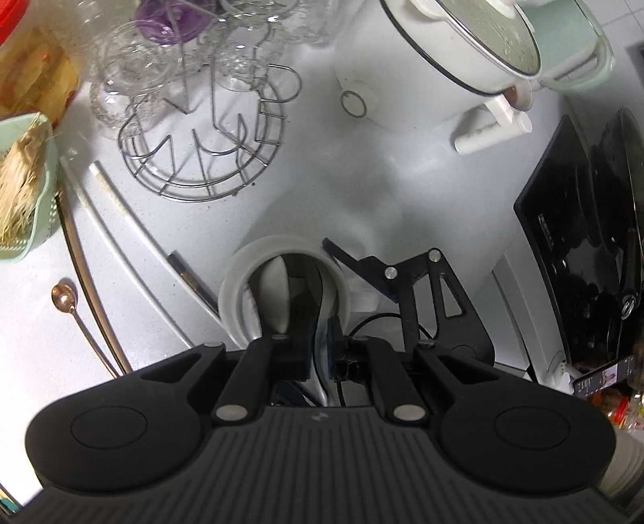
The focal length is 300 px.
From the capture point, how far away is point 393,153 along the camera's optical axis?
1.114ft

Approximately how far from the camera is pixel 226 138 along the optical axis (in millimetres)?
278

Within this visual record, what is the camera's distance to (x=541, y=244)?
0.426 metres

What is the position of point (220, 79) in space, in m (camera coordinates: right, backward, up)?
(-0.109, -0.274, 0.188)

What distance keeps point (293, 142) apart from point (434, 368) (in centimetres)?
27.4

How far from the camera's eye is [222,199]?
27.7 cm

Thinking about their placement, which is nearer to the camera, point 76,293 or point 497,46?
point 497,46

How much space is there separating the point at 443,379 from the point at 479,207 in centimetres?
38.0

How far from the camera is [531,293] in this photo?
430 millimetres

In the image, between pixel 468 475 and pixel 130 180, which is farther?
pixel 130 180

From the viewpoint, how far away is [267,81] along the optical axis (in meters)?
0.290

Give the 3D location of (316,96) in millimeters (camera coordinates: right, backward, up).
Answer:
(-6, -311, 179)

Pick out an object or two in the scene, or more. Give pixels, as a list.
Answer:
- wire rack (205, 161)

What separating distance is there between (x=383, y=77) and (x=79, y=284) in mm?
362

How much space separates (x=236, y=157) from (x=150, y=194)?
3.64 inches

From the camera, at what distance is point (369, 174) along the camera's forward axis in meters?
0.328

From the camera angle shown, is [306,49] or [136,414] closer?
[136,414]

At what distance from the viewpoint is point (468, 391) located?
0.064m
